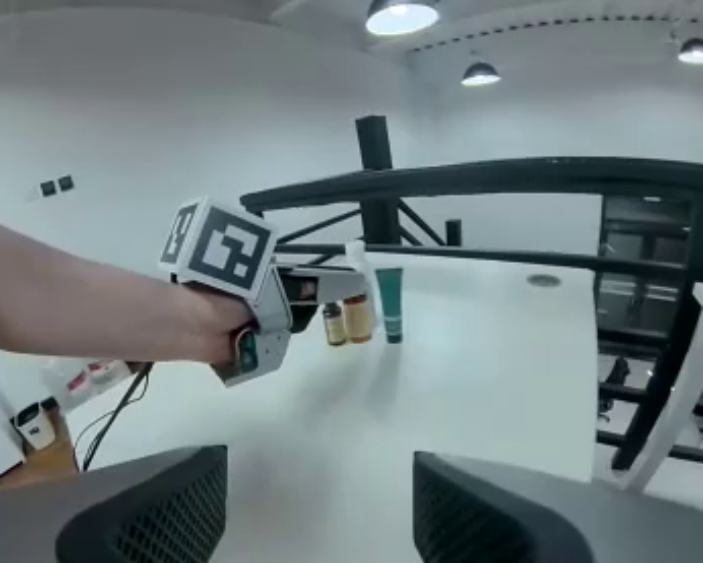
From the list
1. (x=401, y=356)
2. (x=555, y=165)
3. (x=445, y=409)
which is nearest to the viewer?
(x=445, y=409)

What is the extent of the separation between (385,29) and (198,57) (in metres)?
1.56

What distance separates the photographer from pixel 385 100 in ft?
14.30

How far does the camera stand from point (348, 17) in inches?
132.98

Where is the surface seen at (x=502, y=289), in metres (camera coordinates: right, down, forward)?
(0.284, 0.013, 0.549)

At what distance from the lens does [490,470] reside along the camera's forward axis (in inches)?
2.69

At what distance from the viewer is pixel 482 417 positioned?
28.7 cm

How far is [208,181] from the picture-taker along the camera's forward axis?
240.3cm

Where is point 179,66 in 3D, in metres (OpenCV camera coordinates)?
(-1.368, -1.805, 2.016)

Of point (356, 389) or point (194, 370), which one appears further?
point (194, 370)

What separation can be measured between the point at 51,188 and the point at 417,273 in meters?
2.33

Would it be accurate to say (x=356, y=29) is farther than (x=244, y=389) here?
Yes

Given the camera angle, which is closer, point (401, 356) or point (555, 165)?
point (401, 356)

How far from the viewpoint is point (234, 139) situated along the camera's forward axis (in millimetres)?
2539

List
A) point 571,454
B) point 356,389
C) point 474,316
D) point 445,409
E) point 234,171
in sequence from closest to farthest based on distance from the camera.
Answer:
point 571,454
point 445,409
point 356,389
point 474,316
point 234,171

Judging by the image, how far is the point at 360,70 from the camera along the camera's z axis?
383.5cm

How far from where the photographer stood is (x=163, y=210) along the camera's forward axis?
213.0cm

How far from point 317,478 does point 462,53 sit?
634.3cm

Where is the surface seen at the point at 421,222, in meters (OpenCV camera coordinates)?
(0.614, -0.517, 2.650)

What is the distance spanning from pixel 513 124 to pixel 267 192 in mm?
5168

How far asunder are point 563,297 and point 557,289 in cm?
3.3

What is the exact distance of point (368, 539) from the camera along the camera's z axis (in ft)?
0.62

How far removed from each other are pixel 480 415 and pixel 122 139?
2.63 metres
